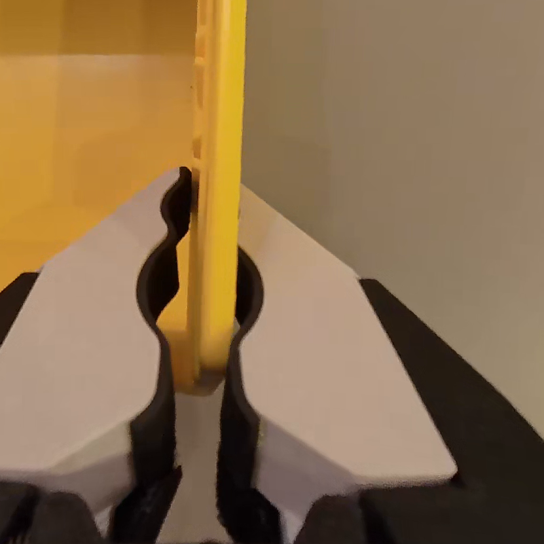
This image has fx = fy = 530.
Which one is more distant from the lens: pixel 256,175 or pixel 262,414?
pixel 256,175
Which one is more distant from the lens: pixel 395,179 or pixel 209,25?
pixel 395,179
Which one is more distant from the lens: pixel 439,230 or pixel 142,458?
pixel 439,230
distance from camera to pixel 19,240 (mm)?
176 millimetres
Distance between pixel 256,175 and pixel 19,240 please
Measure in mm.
88 millimetres
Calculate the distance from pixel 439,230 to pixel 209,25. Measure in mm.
117 millimetres
